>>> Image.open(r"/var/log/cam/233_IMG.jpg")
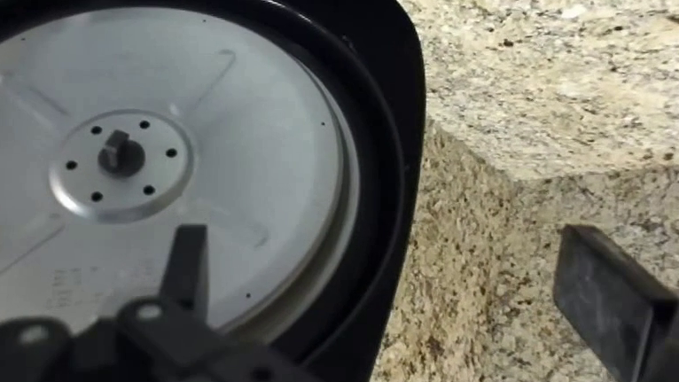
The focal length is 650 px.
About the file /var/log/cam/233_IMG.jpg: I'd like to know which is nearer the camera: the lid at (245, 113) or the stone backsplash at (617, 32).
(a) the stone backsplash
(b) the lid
(b)
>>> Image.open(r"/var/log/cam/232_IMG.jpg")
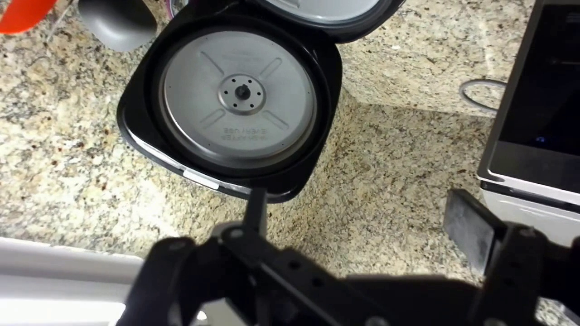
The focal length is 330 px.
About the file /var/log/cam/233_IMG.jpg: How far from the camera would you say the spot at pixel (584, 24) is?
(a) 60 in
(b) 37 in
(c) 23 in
(c)
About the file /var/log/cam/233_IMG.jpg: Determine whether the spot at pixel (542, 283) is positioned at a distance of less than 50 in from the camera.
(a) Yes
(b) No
(a)
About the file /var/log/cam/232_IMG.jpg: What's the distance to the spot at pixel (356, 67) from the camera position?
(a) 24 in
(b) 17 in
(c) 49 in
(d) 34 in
(d)
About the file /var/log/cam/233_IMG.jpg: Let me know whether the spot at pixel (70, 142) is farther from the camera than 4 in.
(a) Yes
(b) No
(a)
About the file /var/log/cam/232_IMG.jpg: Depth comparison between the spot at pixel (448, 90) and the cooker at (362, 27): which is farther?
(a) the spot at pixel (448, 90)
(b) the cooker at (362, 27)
(a)
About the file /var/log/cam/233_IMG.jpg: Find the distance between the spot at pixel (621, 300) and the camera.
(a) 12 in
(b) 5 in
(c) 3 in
(b)
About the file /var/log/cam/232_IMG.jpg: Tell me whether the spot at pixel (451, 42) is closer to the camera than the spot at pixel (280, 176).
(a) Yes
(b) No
(b)
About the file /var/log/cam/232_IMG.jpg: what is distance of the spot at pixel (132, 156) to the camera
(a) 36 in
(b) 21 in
(b)
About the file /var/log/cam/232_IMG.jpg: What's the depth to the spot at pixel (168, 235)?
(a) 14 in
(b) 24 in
(b)
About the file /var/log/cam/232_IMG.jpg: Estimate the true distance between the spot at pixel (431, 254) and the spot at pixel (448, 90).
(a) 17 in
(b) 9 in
(a)
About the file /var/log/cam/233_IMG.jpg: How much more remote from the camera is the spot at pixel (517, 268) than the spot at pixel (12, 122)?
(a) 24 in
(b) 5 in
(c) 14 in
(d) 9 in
(a)
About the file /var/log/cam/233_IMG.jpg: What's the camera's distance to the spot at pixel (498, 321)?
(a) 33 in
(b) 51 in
(a)
